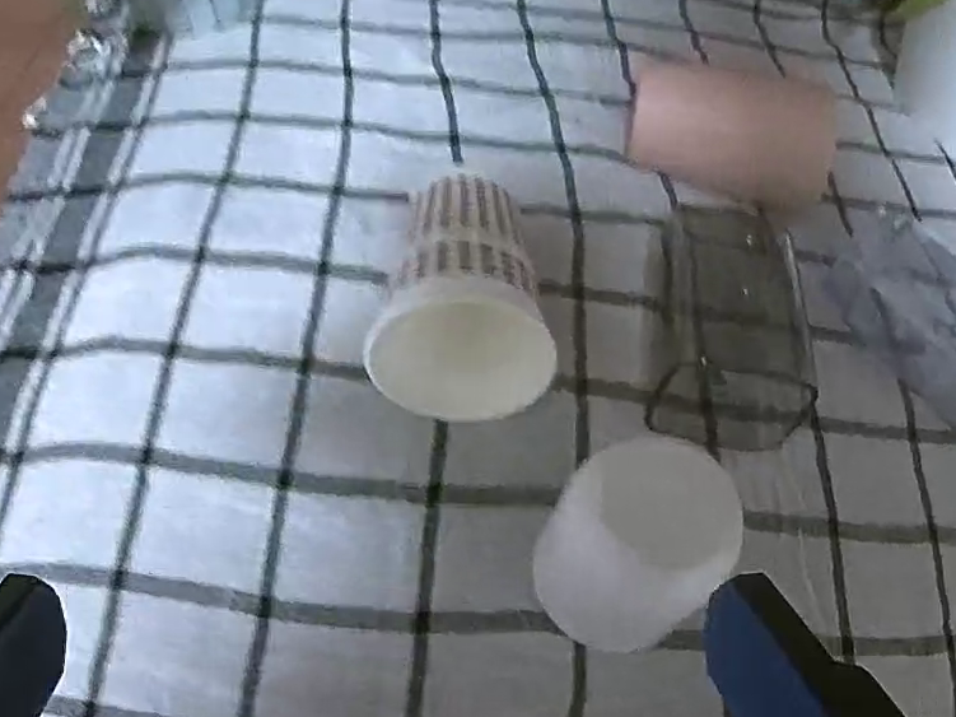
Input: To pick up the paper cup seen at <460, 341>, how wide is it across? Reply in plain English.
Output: Close to 6.1 centimeters.
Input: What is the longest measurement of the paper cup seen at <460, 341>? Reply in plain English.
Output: 9.3 centimeters, roughly.
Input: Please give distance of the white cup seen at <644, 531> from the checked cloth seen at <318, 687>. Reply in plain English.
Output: It's about 12.7 centimeters.
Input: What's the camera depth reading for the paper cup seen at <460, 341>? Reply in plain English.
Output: Maybe 29.2 centimeters.
